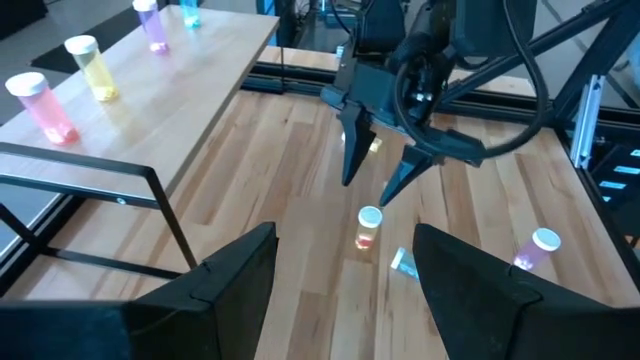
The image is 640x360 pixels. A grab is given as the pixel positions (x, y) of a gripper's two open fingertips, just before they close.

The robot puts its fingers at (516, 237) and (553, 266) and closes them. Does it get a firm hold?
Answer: Yes

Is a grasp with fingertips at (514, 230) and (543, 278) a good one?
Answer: Yes

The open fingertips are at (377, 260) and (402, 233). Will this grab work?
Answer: No

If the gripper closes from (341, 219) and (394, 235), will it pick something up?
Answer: Yes

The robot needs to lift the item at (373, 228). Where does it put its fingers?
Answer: [[347, 224], [385, 235]]

